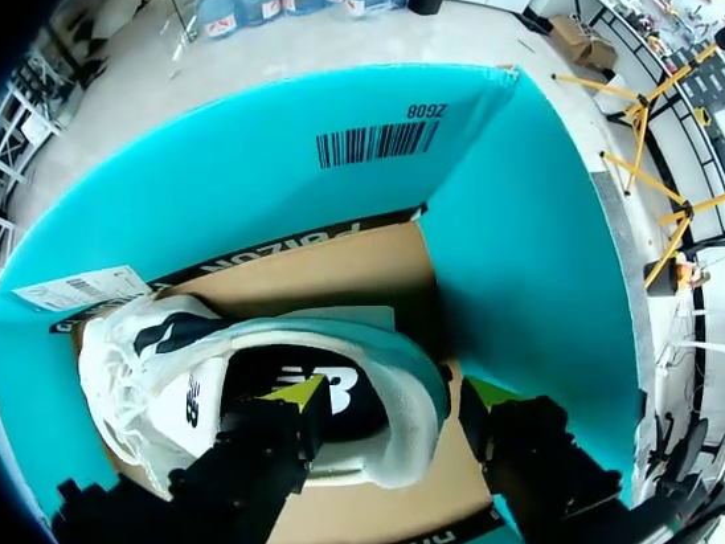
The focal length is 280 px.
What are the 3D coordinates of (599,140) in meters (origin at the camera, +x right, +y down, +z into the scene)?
(1.522, -0.893, 1.171)

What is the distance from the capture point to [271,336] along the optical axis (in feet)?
0.342

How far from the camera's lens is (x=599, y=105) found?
121.9 cm

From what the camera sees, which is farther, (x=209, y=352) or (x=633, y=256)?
(x=633, y=256)

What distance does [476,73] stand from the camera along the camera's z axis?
0.061m

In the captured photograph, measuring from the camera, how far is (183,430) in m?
0.086

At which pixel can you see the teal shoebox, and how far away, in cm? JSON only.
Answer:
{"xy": [523, 215], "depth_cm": 8.5}

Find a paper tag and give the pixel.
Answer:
(81, 290)

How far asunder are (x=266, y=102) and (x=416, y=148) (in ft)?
0.198

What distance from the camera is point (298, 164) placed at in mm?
92

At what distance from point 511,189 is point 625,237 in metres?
0.297

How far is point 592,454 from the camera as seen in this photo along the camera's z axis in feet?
0.196

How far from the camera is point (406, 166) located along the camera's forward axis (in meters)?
0.111

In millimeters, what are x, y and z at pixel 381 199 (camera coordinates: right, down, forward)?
(10, -38, 143)

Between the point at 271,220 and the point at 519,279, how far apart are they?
0.116 m

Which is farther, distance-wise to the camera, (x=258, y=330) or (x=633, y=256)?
(x=633, y=256)

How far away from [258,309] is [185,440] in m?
0.115

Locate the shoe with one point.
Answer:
(152, 376)

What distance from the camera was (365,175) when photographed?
0.368ft

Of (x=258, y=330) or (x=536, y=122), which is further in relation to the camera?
(x=258, y=330)
